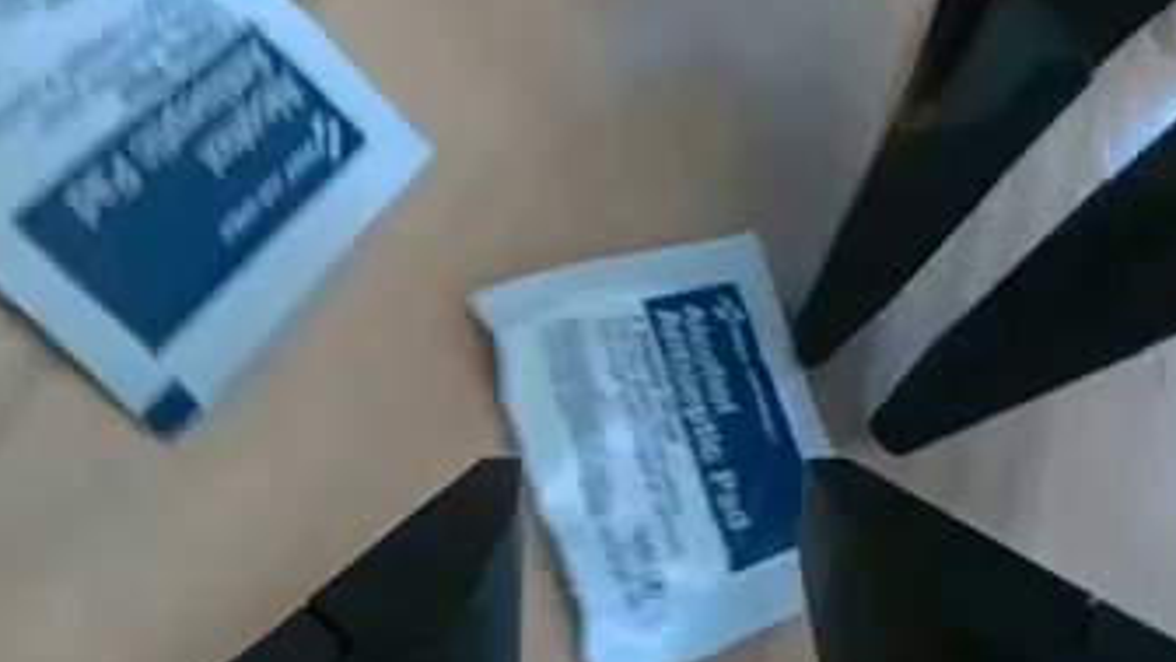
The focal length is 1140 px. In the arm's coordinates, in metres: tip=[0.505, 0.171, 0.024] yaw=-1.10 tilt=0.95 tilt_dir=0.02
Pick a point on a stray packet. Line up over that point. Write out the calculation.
Stray packet: at (670, 432)
Going straight down, the gripper lands at: (531, 562)
Gap right in the picture ~ 0.020 m
Gap up in the picture ~ 0.020 m
Picture right, in the arm's axes = (cos(yaw), sin(yaw)) = (cos(-1.10), sin(-1.10)) = (0.454, -0.891)
Picture up, in the arm's axes = (-sin(yaw), cos(yaw)) = (0.891, 0.454)
Move = gap right * picture right + gap up * picture up = 0.020 * (0.454, -0.891) + 0.020 * (0.891, 0.454) = (0.027, -0.009) m
Target = tip + move = (0.505, 0.171) + (0.027, -0.009) = (0.532, 0.162) m
Distance to move = sqrt(0.027**2 + (-0.009)**2) = 0.028 m
Lined up before the move (within 0.02 m)? 0.028 >= 0.02, so no
